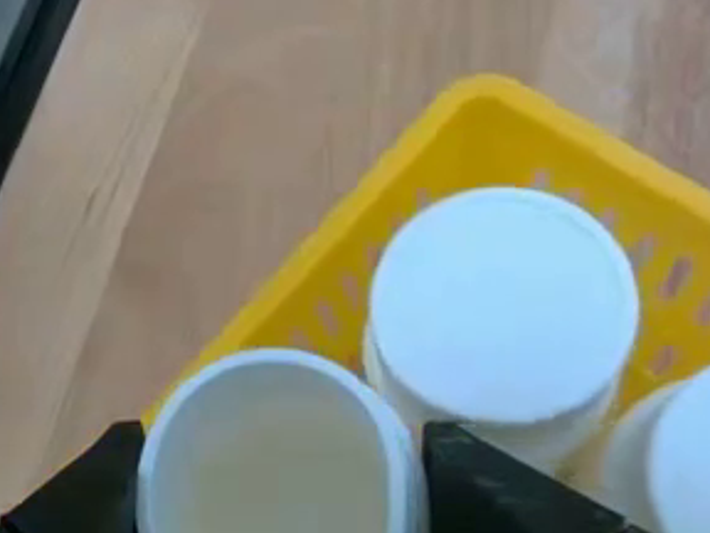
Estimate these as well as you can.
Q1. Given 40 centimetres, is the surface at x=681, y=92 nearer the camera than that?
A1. yes

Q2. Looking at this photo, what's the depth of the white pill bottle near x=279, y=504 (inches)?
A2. 3.4 inches

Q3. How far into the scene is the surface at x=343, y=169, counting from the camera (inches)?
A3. 8.1 inches

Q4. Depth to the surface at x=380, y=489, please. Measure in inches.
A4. 3.5 inches

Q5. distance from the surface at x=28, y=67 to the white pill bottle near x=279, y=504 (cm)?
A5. 19.3 centimetres

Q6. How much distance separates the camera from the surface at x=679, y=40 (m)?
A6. 0.211 metres

